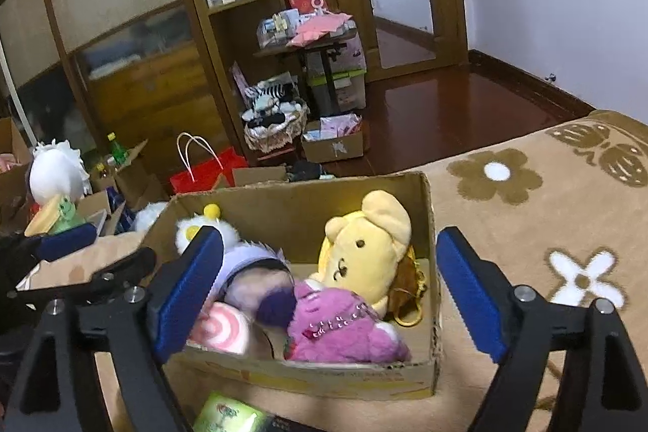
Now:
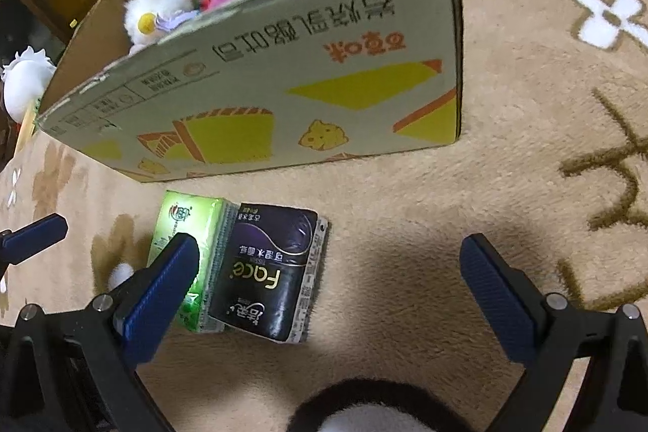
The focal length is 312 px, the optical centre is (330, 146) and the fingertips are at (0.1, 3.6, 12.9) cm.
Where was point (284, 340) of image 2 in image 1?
out of view
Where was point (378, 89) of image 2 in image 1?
[384, 387]
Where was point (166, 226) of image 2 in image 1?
[214, 415]
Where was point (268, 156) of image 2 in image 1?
[303, 389]
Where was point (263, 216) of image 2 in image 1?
[291, 428]
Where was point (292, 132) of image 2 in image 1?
[324, 389]
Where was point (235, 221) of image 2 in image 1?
[270, 425]
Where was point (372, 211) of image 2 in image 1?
out of view
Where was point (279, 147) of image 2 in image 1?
[312, 389]
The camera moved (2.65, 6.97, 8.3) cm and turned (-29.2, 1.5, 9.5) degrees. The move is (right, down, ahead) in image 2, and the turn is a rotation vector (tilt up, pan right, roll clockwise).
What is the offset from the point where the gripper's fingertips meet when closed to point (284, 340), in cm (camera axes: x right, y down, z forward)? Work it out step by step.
Same point in image 1: out of view, so can't triangulate
Estimated depth ~ 11.4 cm
Right of the camera ~ -2.0 cm
Down from the camera ~ 8.3 cm
From the fingertips = (right, down, depth) - fingertips = (-2.0, 8.3, 11.4) - (0.1, 3.6, 12.9) = (-2.1, 4.7, -1.5) cm
Is that point where the fingertips would close? no
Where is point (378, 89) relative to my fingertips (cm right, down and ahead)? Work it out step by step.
Same point in image 1: (384, 387)
Lens distortion: too large to triangulate
Estimated depth ~ 11.0 cm
Right of the camera = (x - centre x) * depth / focal length = (378 - 330) * 11.0 / 312 = 1.7 cm
Down from the camera = (y - centre y) * depth / focal length = (89 - 146) * 11.0 / 312 = -2.0 cm
From the fingertips = (right, down, depth) - fingertips = (1.7, -2.0, 11.0) - (0.1, 3.6, 12.9) = (1.6, -5.6, -1.9) cm
Is that point where the fingertips would close? no
